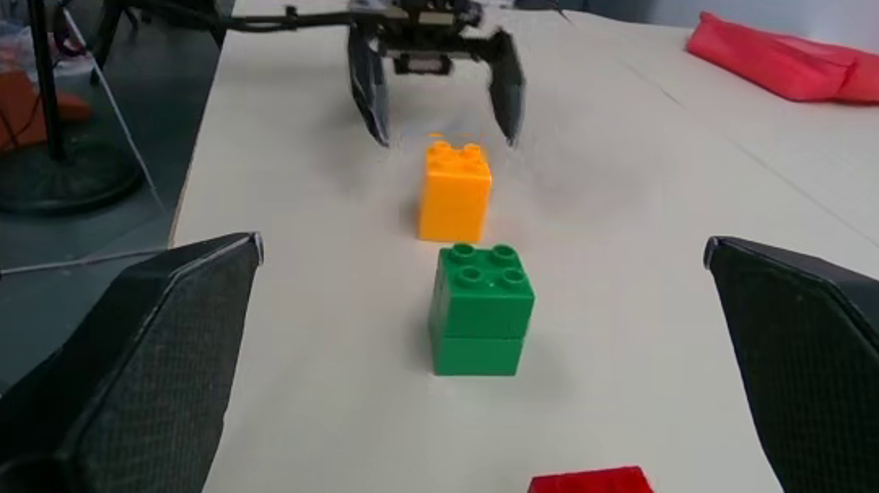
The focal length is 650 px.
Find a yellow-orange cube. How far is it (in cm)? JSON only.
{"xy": [456, 194], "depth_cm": 29.2}
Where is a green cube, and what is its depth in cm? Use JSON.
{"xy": [481, 292], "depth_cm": 21.4}
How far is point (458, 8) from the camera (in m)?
0.335
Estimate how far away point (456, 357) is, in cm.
22.6
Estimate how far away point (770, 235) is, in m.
0.365
